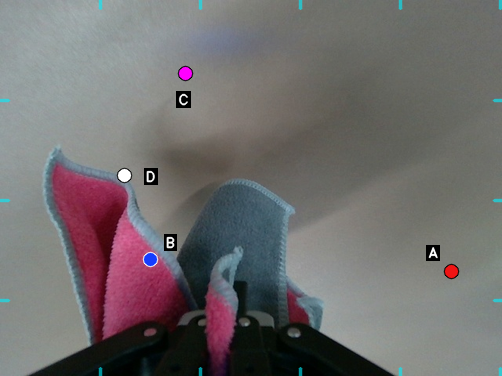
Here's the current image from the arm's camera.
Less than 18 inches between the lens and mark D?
yep
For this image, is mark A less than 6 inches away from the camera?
nope
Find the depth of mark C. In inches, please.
7.8 inches
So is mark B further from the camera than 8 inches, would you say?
nope
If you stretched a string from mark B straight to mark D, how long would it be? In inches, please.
4.5 inches
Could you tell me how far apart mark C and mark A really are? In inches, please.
12.8 inches
